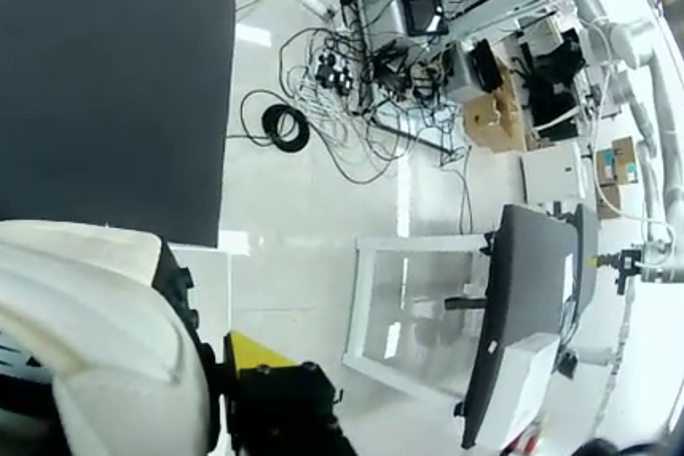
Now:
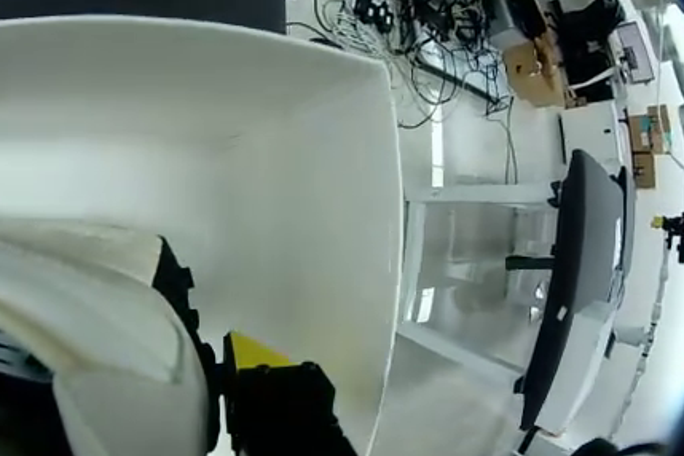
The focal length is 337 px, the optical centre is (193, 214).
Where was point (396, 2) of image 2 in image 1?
[357, 65]
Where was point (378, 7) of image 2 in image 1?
[339, 72]
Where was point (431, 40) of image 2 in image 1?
[387, 102]
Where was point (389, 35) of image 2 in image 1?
[348, 98]
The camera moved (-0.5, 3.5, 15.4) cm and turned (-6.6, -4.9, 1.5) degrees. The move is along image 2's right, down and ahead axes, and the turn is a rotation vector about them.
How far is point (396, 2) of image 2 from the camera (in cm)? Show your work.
Match in image 1: (357, 65)
Lens distortion: too large to triangulate
Depth ~ 104.6 cm
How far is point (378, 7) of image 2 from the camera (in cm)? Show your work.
Match in image 1: (339, 72)
Lens distortion: too large to triangulate
Depth ~ 99.3 cm
